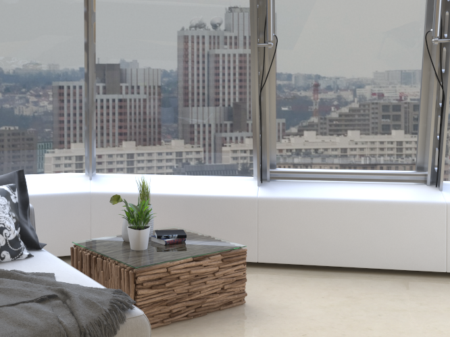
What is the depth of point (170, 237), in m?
4.444
